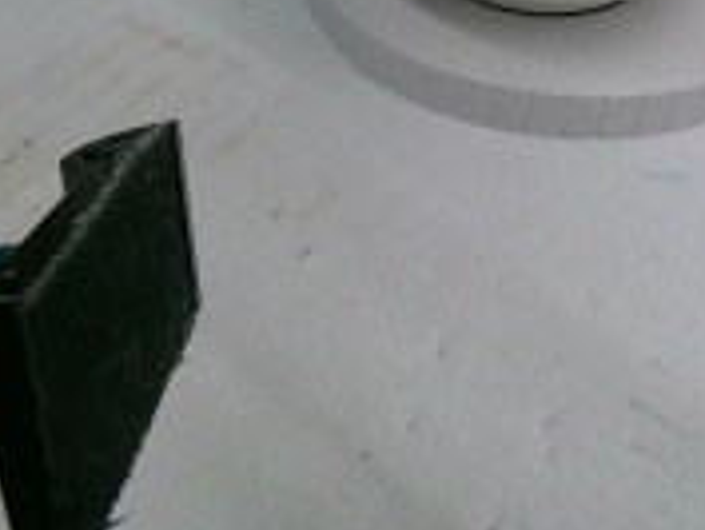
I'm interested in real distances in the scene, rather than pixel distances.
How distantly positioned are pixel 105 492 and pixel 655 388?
0.430 ft

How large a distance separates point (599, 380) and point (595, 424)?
1.1 cm

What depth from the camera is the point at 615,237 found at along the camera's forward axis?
211mm

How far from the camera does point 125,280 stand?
95 mm

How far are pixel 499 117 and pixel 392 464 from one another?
0.344 feet

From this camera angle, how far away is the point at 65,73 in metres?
0.256

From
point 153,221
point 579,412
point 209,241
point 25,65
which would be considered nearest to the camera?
point 153,221

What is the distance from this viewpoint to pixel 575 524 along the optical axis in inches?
6.56

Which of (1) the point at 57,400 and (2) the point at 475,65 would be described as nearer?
(1) the point at 57,400

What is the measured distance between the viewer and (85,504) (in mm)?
85

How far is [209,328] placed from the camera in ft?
0.650

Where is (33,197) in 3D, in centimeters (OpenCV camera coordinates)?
(-8.0, -1.7, 22.6)

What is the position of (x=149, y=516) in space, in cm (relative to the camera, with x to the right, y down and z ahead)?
(-3.8, 4.8, 17.1)

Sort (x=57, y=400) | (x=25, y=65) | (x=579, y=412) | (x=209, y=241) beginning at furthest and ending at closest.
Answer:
(x=25, y=65) > (x=209, y=241) > (x=579, y=412) > (x=57, y=400)

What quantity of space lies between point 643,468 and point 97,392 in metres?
0.123

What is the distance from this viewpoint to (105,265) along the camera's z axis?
0.298 feet

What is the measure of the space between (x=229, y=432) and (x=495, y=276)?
7.1 centimetres

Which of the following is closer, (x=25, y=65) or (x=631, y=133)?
(x=631, y=133)

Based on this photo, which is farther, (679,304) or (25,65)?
(25,65)

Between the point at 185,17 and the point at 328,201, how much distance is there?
93 mm

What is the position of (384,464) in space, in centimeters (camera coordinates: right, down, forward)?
(0.7, 4.0, 17.6)

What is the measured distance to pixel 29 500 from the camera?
81 millimetres

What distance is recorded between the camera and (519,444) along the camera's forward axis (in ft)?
0.582
